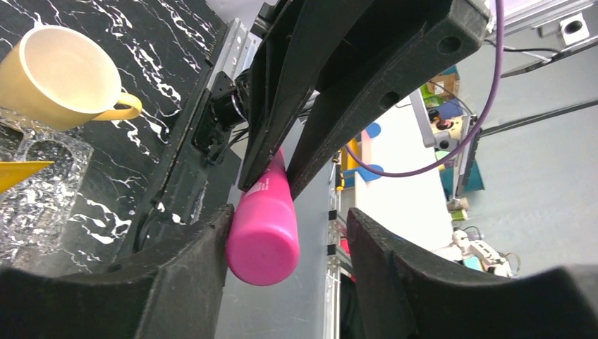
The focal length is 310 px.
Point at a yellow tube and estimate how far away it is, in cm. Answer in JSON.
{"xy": [17, 173], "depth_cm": 19.3}
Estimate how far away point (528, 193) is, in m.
2.32
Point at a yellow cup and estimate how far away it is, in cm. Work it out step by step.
Pixel: (60, 77)
Opposite edges: (53, 128), (90, 40)
Size in the image = √((90 − 53)² + (128 − 40)²) = 95 px
Actual size ≈ 9.0 cm
Distance = focal length × actual size / size in the image = 310 × 9.0 / 95 = 29.4 cm
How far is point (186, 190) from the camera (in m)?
0.48
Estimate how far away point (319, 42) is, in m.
0.12
